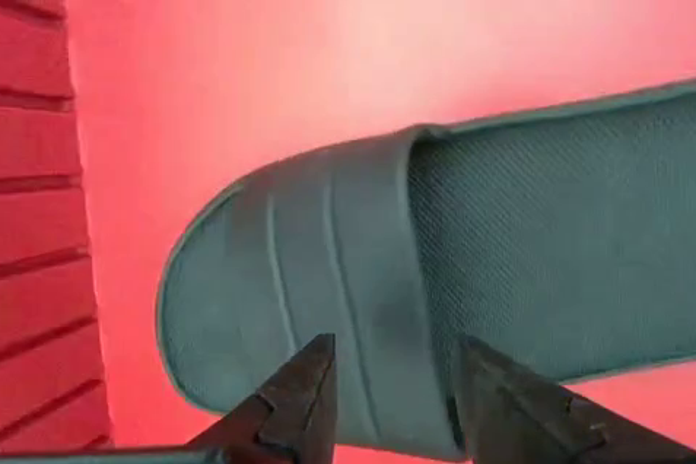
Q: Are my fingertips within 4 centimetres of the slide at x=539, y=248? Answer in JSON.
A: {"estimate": false}
